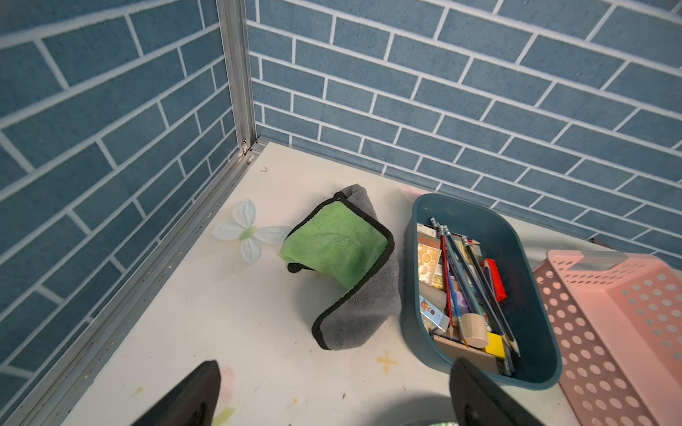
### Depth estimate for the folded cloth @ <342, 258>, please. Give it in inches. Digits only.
12.3

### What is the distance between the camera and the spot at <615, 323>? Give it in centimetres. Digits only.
38.1

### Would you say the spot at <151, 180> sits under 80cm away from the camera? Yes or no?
yes

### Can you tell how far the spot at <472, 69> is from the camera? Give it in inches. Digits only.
14.3

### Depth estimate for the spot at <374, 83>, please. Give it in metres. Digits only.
0.417

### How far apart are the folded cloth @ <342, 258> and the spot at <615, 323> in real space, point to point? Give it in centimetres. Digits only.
45.7

